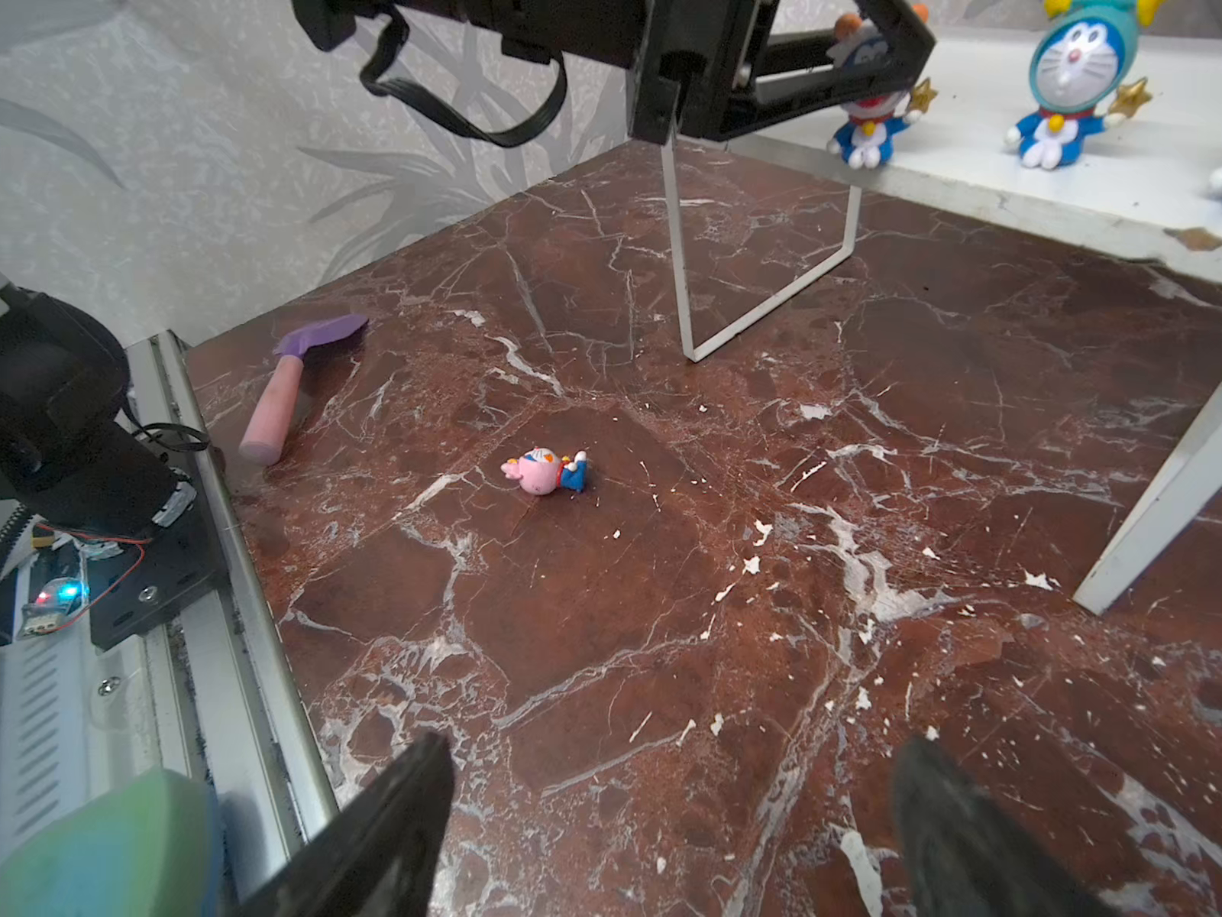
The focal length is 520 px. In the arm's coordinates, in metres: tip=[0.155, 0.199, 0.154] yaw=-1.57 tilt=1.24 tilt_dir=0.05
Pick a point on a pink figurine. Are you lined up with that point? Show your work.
Pink figurine: at (544, 471)
Going straight down, the gripper lands at: (716, 881)
Error right in the picture ≈ -0.090 m
Error up in the picture ≈ 0.193 m
Picture right, in the arm's axes = (cos(yaw), sin(yaw)) = (cos(-1.57), sin(-1.57)) = (0.001, -1.000)
Picture up, in the arm's axes = (-sin(yaw), cos(yaw)) = (1.000, 0.001)
Move = error right × picture right + error up × picture up = -0.090 × (0.001, -1.000) + 0.193 × (1.000, 0.001) = (0.193, 0.090) m
Target = tip + move = (0.155, 0.199) + (0.193, 0.090) = (0.348, 0.289) m
Distance to move = √(0.193² + 0.090²) = 0.213 m
Lined up (within 0.02 m)? 0.213 ≥ 0.02, so no
